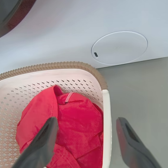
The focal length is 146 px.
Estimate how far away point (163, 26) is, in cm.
20.6
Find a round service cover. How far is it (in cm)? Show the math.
Position in the image: (119, 47)
Opposite edges: (91, 52), (147, 43)
Size in the image = sqrt((147 - 91)^2 + (52 - 43)^2) = 57 px
Physical size ≈ 10.0 cm
Distance from the camera = focal length * physical size / size in the image = 146 * 10.0 / 57 = 25.6 cm
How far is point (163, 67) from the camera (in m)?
0.328
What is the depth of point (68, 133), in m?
0.300
